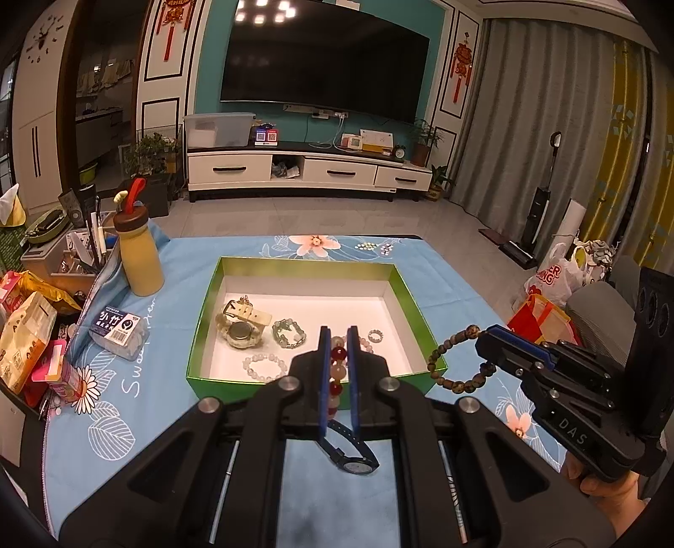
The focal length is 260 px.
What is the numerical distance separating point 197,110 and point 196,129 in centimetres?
34.0

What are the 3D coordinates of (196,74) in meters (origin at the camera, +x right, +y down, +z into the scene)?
(-1.035, -1.419, 1.301)

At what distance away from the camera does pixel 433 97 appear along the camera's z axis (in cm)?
201.7

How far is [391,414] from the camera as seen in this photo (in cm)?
6.8

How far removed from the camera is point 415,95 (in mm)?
1921

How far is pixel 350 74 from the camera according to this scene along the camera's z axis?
65.74 inches

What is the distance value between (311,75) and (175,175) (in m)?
1.274

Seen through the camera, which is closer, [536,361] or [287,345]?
[536,361]

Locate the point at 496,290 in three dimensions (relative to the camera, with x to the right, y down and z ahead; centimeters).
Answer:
(97.7, 14.4, 137.0)

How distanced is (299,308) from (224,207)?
1.508 metres

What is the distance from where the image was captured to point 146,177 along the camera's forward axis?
4.528 feet

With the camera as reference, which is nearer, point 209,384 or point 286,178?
point 209,384

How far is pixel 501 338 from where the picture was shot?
5.65 inches

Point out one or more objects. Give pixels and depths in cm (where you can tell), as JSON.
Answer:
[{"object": "small plastic case", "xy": [117, 333]}, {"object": "blue flowered cloth", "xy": [437, 281], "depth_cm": 53.2}, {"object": "yellow bottle", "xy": [136, 253], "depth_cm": 31.3}, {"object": "pale watch", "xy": [240, 324]}, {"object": "pale bracelet", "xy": [263, 366]}, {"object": "green box", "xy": [413, 315], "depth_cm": 34.6}]

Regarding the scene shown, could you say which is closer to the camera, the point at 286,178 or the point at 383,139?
the point at 286,178

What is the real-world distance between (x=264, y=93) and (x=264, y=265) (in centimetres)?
181.5

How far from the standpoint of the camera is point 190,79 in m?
1.300

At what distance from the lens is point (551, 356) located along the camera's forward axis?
12.4cm
